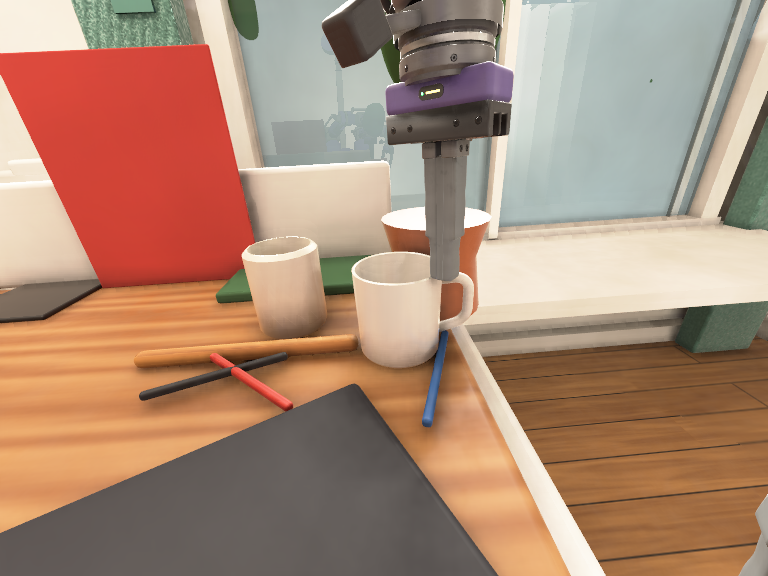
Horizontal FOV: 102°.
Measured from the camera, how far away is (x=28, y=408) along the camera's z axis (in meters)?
0.29

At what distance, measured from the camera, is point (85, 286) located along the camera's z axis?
541 millimetres

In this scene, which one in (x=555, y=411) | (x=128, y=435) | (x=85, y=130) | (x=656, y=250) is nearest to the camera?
(x=128, y=435)

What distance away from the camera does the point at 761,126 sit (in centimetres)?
120.7

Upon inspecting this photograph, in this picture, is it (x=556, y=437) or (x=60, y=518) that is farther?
(x=556, y=437)

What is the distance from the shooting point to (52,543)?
17.4cm

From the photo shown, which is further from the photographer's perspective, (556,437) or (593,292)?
(556,437)

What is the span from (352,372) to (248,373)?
0.11 metres

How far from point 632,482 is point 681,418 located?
40.5 centimetres

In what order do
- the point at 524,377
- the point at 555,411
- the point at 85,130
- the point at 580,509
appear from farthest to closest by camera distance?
the point at 524,377
the point at 555,411
the point at 580,509
the point at 85,130

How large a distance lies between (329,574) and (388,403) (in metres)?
0.13

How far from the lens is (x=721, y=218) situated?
135.7 cm

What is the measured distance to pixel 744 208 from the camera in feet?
3.96

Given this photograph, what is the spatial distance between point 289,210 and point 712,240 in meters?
1.46

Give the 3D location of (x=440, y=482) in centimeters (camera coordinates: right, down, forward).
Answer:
(3.8, 13.0, 20.8)

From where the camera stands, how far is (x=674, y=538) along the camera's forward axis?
80.6 centimetres

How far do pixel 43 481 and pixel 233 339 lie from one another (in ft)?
0.60

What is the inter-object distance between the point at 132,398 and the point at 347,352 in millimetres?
207

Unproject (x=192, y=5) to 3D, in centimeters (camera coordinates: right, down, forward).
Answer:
(-58.5, -86.2, 94.8)

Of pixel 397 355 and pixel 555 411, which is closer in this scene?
pixel 397 355

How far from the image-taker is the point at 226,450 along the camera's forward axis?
22.2cm

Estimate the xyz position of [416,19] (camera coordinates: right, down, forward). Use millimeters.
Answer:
(19, -153, 178)

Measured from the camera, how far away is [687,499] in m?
0.89
